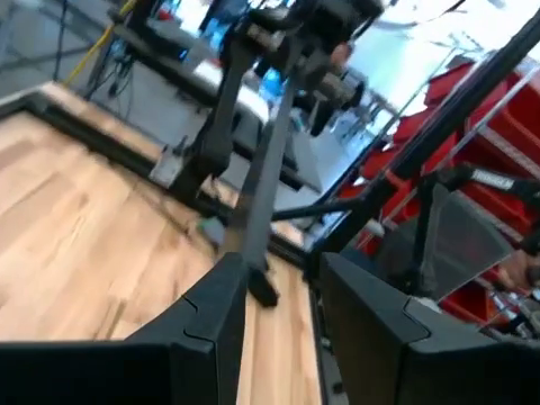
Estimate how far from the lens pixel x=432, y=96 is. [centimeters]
Pixel x=432, y=96 sits 251.8 cm from the camera.
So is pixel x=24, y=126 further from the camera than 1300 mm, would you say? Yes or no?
No
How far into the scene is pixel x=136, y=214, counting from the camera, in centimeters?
Along the camera's viewing axis, pixel x=136, y=214 is 68.0 cm out.
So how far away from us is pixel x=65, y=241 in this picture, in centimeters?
Pixel x=65, y=241 sits 53.6 cm from the camera.
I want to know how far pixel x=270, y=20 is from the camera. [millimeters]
The camera sees pixel x=270, y=20 at a depth of 480 mm.
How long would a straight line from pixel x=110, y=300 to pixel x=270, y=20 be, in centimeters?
From pixel x=110, y=300 to pixel x=270, y=20 it is 44.5 cm.
